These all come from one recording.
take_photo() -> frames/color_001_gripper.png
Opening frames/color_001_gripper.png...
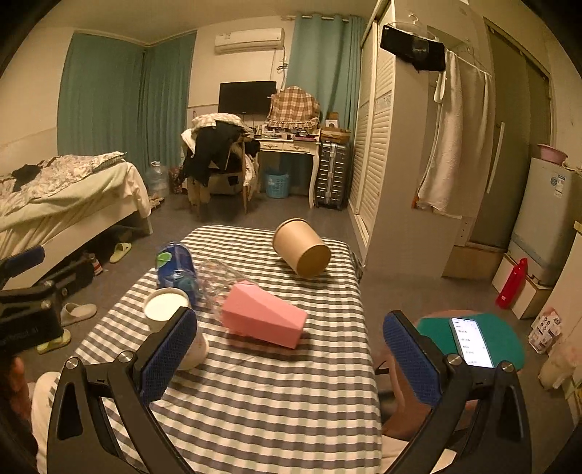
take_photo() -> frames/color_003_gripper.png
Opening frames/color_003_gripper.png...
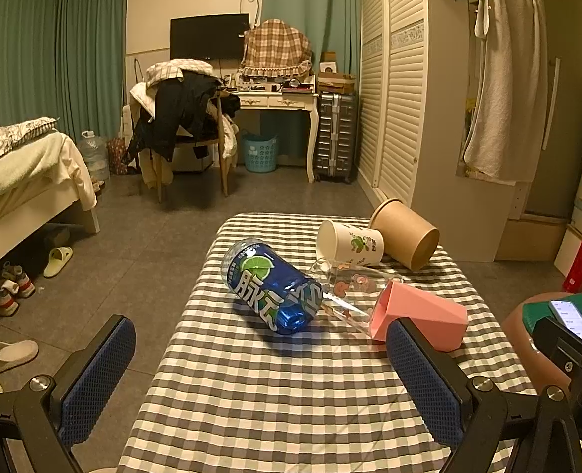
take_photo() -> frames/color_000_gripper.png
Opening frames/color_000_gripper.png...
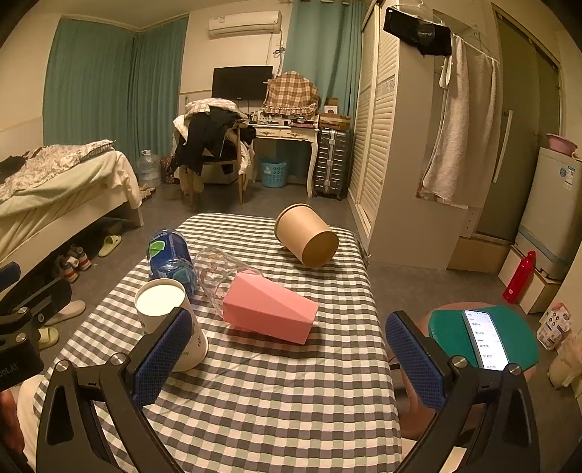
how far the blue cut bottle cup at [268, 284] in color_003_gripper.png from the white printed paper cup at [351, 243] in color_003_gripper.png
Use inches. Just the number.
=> 5.9
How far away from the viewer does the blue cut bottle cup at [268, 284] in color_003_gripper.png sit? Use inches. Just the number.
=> 11.8
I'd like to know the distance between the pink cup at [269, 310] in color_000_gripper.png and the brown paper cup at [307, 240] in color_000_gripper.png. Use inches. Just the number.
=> 6.1
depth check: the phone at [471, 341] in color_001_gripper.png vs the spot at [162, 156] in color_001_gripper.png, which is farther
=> spot at [162, 156] in color_001_gripper.png
